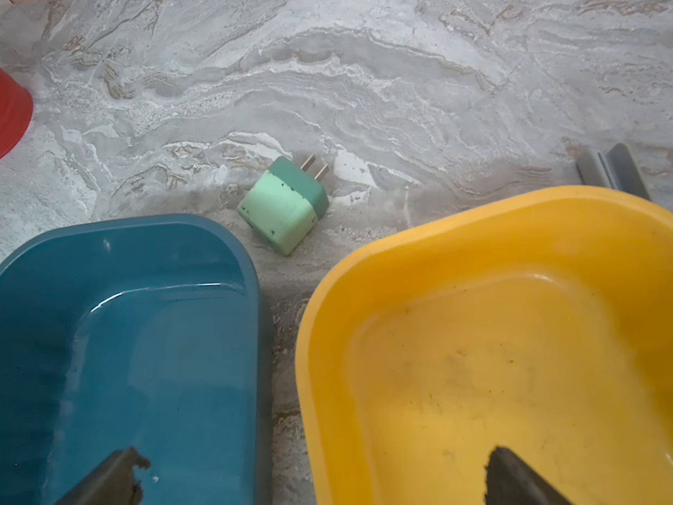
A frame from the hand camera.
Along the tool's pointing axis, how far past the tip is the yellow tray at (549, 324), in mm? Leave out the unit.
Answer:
100
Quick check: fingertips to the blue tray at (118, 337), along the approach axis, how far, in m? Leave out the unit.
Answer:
0.139
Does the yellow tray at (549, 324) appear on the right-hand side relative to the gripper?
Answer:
Yes
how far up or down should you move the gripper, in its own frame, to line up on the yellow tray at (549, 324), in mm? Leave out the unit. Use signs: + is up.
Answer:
-25
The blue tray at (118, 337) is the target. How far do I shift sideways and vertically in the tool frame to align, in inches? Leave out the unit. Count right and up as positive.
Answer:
[-5.4, -2.6]
